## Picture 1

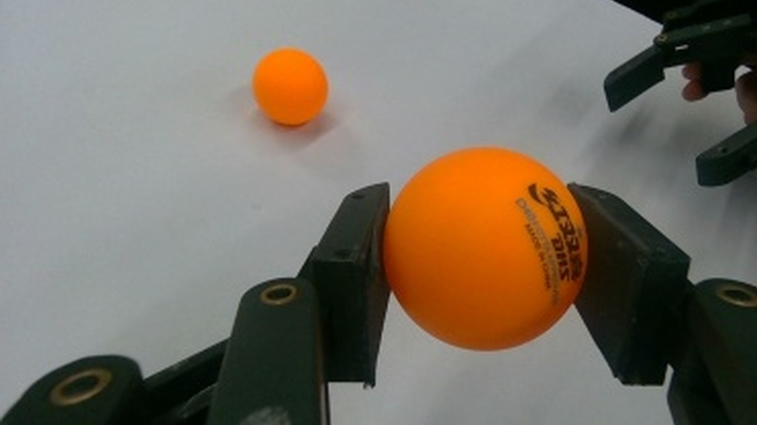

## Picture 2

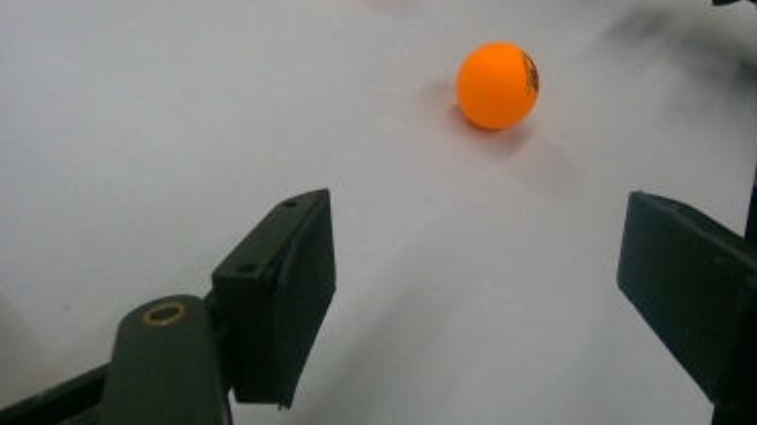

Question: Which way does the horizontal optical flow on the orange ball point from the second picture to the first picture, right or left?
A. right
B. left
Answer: B

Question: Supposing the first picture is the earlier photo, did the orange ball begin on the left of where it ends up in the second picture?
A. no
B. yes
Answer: B

